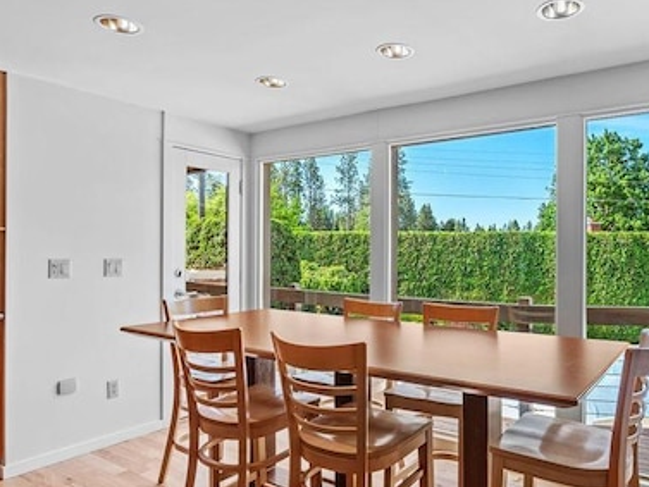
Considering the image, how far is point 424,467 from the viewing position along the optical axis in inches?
76.6

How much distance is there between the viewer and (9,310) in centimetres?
336

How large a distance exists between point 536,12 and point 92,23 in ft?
6.52

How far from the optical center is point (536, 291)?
3.07 metres

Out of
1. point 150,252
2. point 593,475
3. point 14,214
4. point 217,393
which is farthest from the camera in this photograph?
point 150,252

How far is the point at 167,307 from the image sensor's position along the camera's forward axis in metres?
2.98

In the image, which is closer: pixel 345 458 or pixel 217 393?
pixel 345 458

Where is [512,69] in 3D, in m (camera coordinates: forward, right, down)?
(2.85, 1.06, -0.97)

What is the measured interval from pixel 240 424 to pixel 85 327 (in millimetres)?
2035

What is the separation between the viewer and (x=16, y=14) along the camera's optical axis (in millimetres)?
2563

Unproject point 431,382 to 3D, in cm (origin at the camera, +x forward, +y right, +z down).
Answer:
(154, 33, 42)

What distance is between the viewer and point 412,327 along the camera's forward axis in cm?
259

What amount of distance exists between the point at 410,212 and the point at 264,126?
1.53 metres

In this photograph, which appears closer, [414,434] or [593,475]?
[593,475]

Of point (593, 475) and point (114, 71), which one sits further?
point (114, 71)

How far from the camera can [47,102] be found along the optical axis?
354 cm

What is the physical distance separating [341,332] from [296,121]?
7.51 ft

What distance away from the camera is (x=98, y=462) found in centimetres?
347

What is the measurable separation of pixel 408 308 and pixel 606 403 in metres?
1.44

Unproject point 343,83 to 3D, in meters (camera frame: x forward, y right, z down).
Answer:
(3.28, 0.13, -0.98)

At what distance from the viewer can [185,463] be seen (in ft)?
11.0

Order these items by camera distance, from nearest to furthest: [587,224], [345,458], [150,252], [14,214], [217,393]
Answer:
[345,458], [217,393], [587,224], [14,214], [150,252]

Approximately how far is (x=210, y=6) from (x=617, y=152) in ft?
7.27
